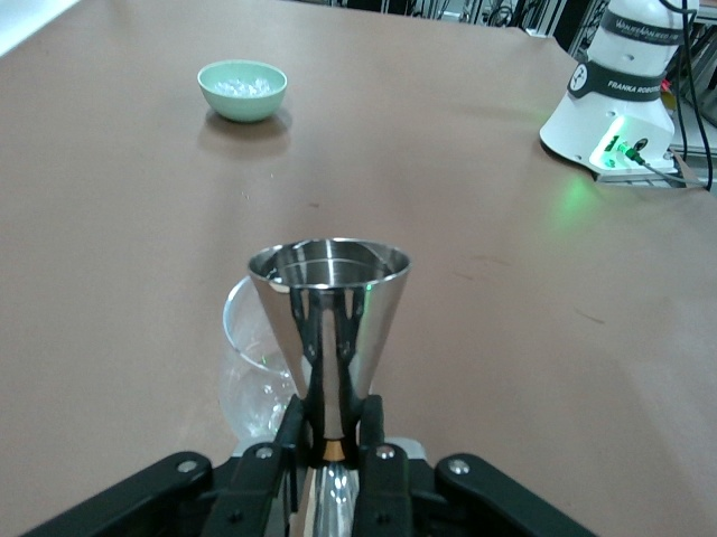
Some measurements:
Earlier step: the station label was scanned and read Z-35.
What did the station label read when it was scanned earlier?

The station label read Z-35.

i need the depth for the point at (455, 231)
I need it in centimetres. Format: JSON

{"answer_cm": 55.1}

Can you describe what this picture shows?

A black gripper holds a shiny metal jigger above a brownish tabletop, with a clear glass behind it, a small green bowl farther back and the white base of a robot arm in the upper right.

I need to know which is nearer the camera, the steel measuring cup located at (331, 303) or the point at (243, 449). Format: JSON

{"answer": "steel measuring cup located at (331, 303)"}

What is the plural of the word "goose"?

Geese

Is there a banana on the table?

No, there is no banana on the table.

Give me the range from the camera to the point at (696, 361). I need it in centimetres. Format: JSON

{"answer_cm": 44.6}

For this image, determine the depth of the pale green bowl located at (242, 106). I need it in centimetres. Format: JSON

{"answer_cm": 63.5}

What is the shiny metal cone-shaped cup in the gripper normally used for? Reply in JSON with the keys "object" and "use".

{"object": "jigger", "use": "measuring liquids for drinks"}

